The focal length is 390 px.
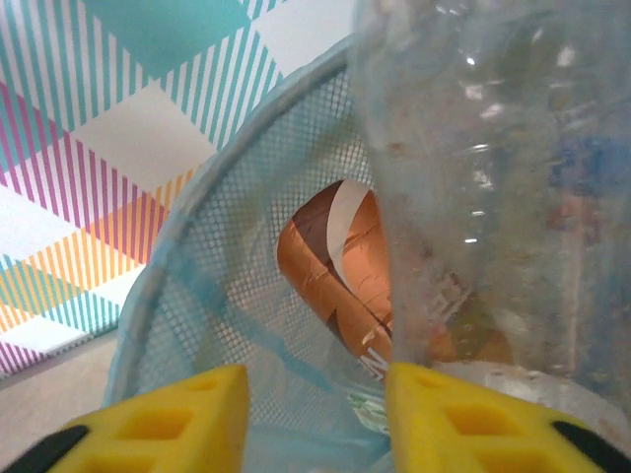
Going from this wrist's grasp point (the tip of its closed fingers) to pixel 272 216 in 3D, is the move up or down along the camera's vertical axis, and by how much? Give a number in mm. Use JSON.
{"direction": "up", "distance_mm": 45}

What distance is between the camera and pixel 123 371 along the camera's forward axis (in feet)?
0.427

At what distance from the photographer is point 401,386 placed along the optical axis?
3.11 inches

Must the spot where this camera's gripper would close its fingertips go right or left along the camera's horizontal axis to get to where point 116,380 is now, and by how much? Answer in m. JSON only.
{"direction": "left", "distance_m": 0.067}

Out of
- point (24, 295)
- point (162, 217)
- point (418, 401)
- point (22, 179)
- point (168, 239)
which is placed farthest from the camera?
point (24, 295)

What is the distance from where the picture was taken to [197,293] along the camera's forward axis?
5.92 inches

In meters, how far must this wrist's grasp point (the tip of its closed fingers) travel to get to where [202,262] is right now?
0.079

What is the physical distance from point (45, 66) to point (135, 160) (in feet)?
0.322

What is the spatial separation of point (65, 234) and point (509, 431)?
44.7 centimetres

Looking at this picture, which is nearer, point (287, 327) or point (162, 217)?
point (287, 327)

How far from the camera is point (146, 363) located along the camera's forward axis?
0.133 meters

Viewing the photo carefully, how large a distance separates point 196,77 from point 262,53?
55 millimetres

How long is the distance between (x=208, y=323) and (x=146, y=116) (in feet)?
0.764

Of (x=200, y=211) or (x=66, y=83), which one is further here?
(x=66, y=83)

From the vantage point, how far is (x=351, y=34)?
0.284 m

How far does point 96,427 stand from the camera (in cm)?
6.3

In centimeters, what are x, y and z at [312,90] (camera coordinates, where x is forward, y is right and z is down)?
(16.5, 0.1, -6.3)

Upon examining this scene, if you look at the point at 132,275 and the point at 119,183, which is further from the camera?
the point at 132,275

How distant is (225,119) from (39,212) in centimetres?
20.7

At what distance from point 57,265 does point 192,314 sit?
380 millimetres

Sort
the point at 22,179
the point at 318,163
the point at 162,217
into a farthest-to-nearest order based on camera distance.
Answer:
the point at 162,217 > the point at 22,179 > the point at 318,163

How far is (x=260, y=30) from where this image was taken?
284 mm

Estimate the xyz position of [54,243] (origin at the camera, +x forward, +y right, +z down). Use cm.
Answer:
(41.1, -27.4, 0.6)

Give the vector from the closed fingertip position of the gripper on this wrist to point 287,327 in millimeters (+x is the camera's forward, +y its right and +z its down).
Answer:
(101, -13, 10)

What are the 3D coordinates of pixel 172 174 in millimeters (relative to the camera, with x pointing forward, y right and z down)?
(373, -134, -61)

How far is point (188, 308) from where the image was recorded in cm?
14.7

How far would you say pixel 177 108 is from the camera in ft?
1.047
